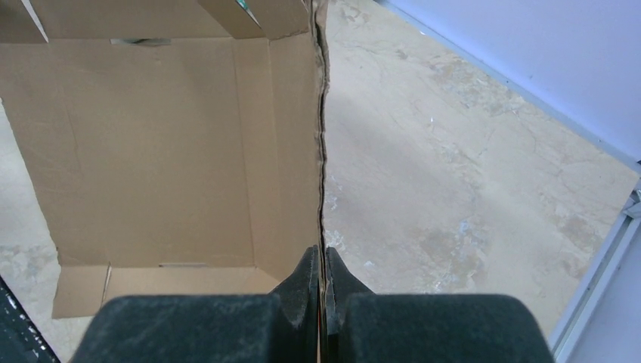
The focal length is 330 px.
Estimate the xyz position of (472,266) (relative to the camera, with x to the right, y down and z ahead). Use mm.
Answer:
(189, 105, 421)

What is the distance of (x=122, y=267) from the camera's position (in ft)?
1.30

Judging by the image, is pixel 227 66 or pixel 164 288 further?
pixel 164 288

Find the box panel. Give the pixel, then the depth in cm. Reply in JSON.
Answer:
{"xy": [167, 151], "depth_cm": 34.4}

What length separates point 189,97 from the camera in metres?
0.33

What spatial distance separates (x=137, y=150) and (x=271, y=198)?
0.15 metres

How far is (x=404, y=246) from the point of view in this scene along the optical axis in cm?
42.9

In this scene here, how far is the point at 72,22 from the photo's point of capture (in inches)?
11.76

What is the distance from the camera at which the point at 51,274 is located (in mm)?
398

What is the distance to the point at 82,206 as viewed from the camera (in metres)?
0.37

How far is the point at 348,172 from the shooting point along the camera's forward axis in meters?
0.47

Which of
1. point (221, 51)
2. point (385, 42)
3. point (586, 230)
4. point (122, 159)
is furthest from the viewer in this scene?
point (385, 42)

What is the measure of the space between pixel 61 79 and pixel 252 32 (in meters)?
0.20

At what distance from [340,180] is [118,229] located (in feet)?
0.92

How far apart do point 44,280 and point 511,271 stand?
58.3 centimetres

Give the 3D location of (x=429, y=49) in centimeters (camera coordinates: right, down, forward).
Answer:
(18.0, -23.6, 57.0)

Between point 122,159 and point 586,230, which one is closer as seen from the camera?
point 122,159

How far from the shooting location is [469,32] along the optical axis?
567 millimetres
